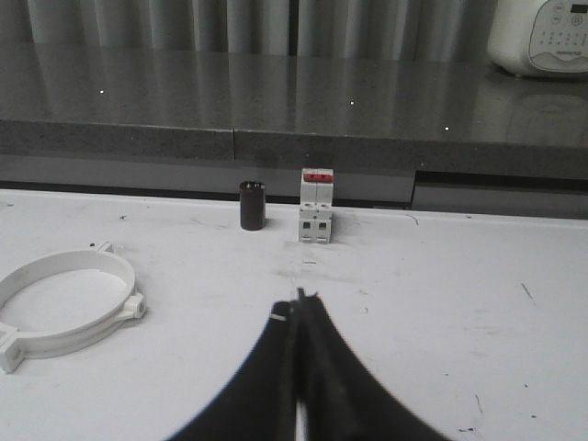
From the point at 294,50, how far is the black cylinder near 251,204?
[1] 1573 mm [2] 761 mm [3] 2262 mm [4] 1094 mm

[2] 761 mm

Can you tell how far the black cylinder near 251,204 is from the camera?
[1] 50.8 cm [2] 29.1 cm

[1] 50.8 cm

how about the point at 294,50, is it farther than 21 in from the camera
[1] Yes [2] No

[1] Yes

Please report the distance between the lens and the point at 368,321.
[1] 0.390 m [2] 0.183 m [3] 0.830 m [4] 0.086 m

[1] 0.390 m

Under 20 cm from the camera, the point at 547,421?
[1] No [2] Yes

[1] No

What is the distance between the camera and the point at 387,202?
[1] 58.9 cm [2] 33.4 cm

[1] 58.9 cm

